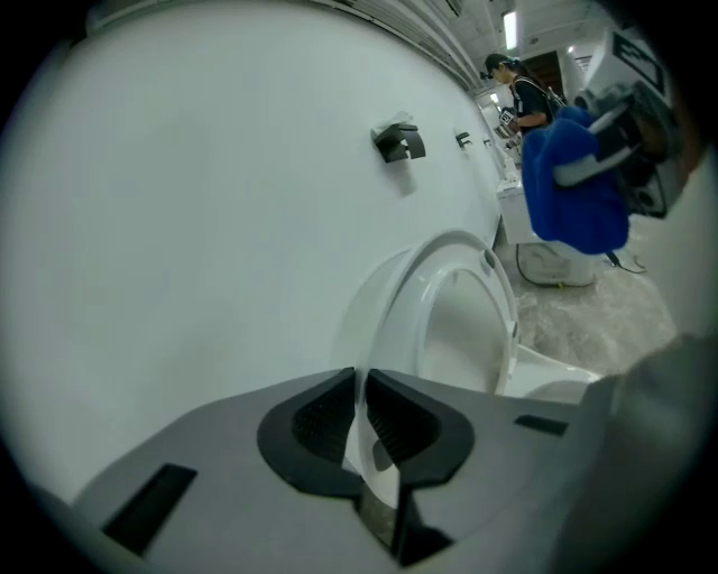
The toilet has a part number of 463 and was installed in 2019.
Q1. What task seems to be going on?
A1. Cleaning a toilet.

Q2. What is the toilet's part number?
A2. The toilet's part number is 463.

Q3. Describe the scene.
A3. A gripper's jaws are in the foreground, near a white toilet beside a plain white wall with dark holders mounted on it. On the right, another gripper holds a blue cloth. A person in dark clothes and a cap stands farther back in the room.

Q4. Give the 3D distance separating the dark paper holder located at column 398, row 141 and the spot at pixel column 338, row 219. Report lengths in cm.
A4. Around 35.7 centimeters.

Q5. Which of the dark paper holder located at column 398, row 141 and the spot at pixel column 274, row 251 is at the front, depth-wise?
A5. The spot at pixel column 274, row 251.

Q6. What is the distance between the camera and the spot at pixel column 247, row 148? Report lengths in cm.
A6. Around 27.7 centimeters.

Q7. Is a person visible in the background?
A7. Yes, someone in a dark cap.

